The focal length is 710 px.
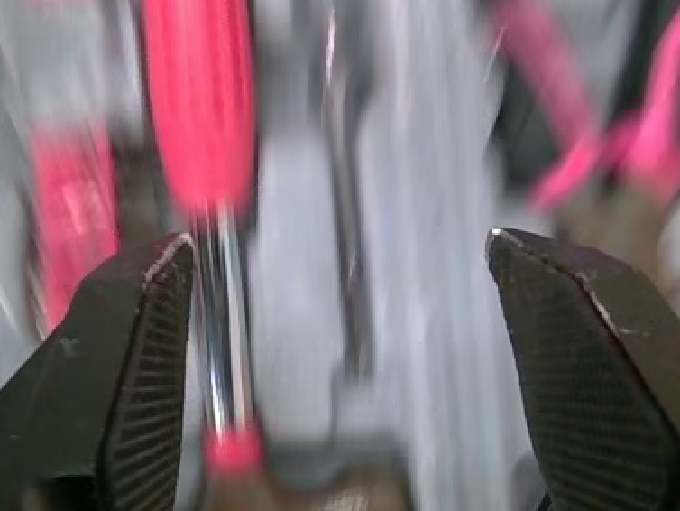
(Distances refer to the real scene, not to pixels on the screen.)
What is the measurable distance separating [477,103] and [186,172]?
7.0 centimetres

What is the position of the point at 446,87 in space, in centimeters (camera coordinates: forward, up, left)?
(16.5, 3.9, -2.5)

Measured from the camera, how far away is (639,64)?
0.176 meters

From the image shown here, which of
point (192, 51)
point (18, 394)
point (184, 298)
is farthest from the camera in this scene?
point (192, 51)

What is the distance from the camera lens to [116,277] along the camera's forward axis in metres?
0.079

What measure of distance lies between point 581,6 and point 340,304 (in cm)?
9.4

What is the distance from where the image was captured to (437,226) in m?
0.166

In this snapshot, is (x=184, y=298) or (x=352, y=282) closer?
(x=184, y=298)

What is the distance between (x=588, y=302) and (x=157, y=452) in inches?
1.84

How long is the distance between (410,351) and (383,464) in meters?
0.026

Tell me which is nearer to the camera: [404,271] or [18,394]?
[18,394]

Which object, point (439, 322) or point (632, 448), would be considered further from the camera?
point (439, 322)

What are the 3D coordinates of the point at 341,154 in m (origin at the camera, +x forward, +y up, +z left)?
(0.166, 0.024, 0.000)

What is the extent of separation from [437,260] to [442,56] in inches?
1.87

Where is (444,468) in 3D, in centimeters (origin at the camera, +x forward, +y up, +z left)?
(16.7, -4.8, -2.3)

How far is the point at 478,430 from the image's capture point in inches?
6.62

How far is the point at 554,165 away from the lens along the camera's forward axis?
0.172 meters

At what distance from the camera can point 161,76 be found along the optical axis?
0.504ft

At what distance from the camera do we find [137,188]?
0.519ft

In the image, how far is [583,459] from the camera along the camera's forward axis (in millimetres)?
76

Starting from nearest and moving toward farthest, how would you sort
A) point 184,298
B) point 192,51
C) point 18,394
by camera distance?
1. point 18,394
2. point 184,298
3. point 192,51

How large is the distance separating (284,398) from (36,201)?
7.2 centimetres

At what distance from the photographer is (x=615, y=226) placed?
0.174 m
